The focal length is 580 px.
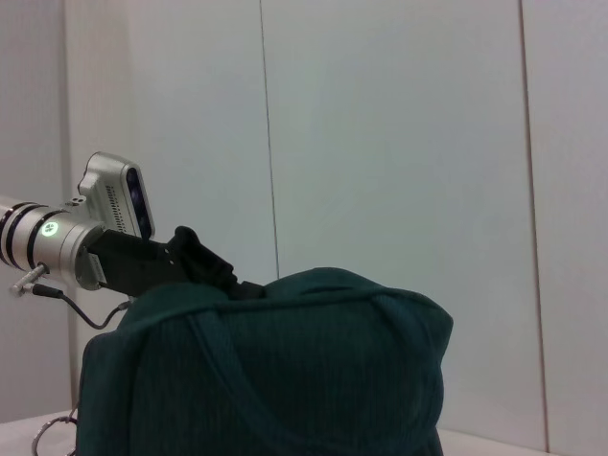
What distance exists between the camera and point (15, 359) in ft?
4.376

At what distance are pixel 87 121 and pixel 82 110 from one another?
0.036m

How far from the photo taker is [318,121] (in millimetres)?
719

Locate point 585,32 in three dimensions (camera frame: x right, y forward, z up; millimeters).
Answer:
(232, 482, 162)

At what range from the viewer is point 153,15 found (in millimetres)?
1013

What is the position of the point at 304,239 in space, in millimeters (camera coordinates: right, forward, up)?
(1, 742, -15)

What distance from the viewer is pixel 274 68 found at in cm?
77.8

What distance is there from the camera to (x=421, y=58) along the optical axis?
602mm

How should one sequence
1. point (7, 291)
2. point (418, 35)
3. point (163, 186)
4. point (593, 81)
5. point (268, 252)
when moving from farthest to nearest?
point (7, 291) > point (163, 186) > point (268, 252) > point (418, 35) > point (593, 81)

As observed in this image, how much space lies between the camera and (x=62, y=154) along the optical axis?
1.390 metres

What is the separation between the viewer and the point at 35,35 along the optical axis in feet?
4.625

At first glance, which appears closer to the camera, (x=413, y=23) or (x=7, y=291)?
(x=413, y=23)

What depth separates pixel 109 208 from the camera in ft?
2.090

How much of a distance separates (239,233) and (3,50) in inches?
35.53

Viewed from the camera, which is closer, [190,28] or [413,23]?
[413,23]

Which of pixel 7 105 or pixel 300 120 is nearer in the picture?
pixel 300 120

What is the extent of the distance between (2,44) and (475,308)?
1287mm

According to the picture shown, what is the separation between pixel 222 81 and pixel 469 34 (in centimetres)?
41.5

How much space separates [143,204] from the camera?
0.666 meters

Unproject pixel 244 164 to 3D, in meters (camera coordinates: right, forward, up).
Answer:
(-0.086, 0.833, 0.092)

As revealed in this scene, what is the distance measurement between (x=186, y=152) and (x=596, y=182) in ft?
2.104

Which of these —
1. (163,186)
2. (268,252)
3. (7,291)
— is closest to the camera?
(268,252)

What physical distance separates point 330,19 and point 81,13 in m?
0.780
